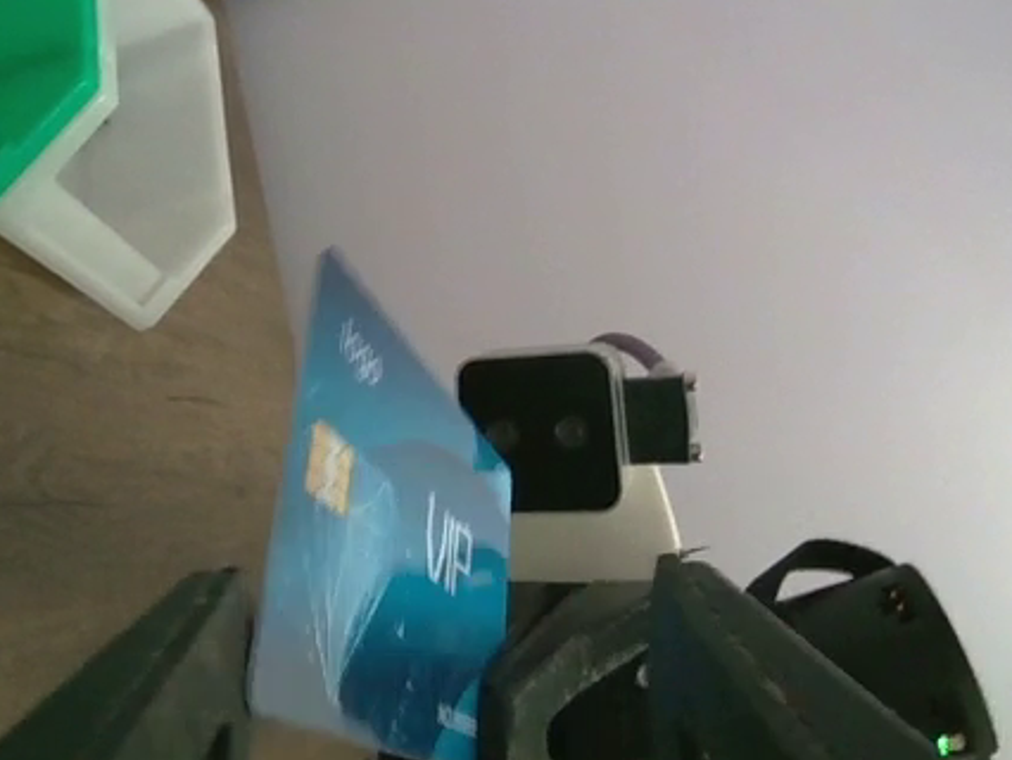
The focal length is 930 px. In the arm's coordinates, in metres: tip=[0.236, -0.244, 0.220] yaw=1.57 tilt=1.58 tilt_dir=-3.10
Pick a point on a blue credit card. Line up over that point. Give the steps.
Blue credit card: pixel (378, 635)
Where the gripper would land: (292, 659)
Error right in the image ≈ 0.015 m
Error up in the image ≈ 0.018 m
Image right, in the arm's axes = (cos(yaw), sin(yaw)) = (cos(1.57), sin(1.57)) = (0.001, 1.000)
Image up, in the arm's axes = (-sin(yaw), cos(yaw)) = (-1.000, 0.001)
Move = error right × image right + error up × image up = 0.015 × (0.001, 1.000) + 0.018 × (-1.000, 0.001) = (-0.018, 0.015) m
Target = tip + move = (0.236, -0.244) + (-0.018, 0.015) = (0.218, -0.229) m
Length of the move = √((-0.018)² + 0.015²) = 0.023 m
Lined up already (within 0.02 m)? 0.023 ≥ 0.02, so no
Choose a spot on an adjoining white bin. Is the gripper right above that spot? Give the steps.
Adjoining white bin: pixel (79, 219)
Where the gripper would land: (292, 659)
Error right in the image ≈ 0.004 m
Error up in the image ≈ 0.290 m
Image right, in the arm's axes = (cos(yaw), sin(yaw)) = (cos(1.57), sin(1.57)) = (0.001, 1.000)
Image up, in the arm's axes = (-sin(yaw), cos(yaw)) = (-1.000, 0.001)
Move = error right × image right + error up × image up = 0.004 × (0.001, 1.000) + 0.290 × (-1.000, 0.001) = (-0.290, 0.004) m
Target = tip + move = (0.236, -0.244) + (-0.290, 0.004) = (-0.054, -0.240) m
Length of the move = √((-0.290)² + 0.004²) = 0.290 m
Lined up (within 0.02 m)? 0.290 ≥ 0.02, so no
